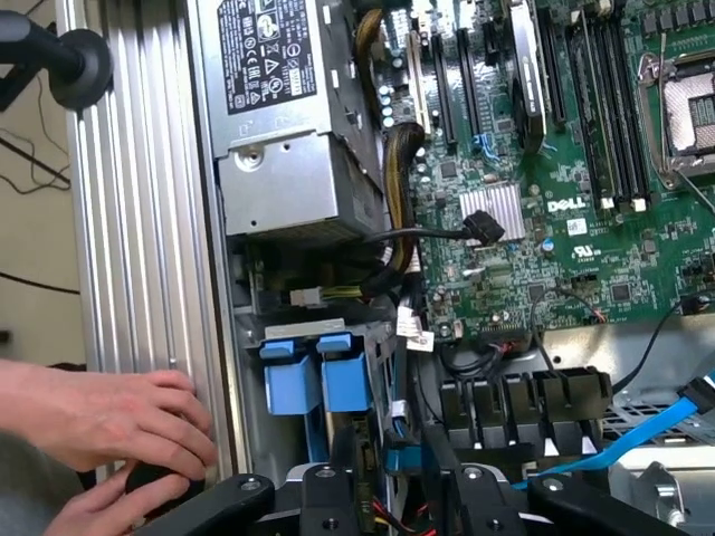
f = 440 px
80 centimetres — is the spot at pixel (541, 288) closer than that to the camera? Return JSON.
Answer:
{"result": true}
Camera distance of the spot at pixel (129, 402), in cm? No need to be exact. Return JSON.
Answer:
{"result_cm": 37}
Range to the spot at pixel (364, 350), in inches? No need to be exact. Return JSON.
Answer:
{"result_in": 9}
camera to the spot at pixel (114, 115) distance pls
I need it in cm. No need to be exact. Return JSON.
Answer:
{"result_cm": 46}
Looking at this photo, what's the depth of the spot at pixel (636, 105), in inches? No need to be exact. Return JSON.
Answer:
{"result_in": 13}
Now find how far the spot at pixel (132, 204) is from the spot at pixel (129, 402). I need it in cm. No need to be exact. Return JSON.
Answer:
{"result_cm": 20}
